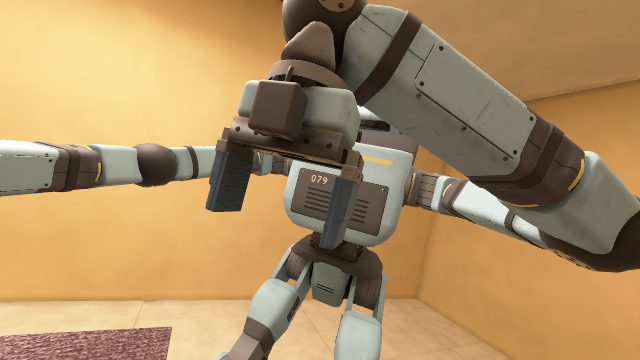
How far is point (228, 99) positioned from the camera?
70.45 inches

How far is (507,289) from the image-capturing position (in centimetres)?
220.5

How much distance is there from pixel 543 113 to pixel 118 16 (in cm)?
367.1

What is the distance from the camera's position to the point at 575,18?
4.807 ft

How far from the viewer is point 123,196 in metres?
1.535

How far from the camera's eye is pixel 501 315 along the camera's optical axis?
219.7 centimetres

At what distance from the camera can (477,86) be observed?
7.53 inches

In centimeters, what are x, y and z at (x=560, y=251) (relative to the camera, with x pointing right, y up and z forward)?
(29.9, -8.9, 28.2)

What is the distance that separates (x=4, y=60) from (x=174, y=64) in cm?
81.4

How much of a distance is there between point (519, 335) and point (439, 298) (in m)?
0.771

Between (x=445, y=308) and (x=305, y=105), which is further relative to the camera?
(x=445, y=308)

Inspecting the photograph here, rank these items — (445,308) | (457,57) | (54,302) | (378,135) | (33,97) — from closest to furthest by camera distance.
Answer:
(457,57) → (378,135) → (33,97) → (54,302) → (445,308)

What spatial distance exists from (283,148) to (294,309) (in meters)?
0.841

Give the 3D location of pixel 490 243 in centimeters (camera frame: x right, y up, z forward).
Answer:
(181.8, -67.7, 241.6)

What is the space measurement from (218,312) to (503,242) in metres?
2.736

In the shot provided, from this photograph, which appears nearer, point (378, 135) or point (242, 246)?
point (378, 135)

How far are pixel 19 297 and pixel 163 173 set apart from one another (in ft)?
5.967

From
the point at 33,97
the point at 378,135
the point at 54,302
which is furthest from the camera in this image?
the point at 54,302

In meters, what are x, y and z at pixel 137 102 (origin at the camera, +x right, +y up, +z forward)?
(-1.235, 0.525, 1.534)

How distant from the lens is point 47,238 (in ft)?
4.540

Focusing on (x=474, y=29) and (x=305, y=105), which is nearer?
(x=305, y=105)

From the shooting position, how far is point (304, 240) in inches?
38.36

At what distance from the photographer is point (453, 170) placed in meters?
2.963
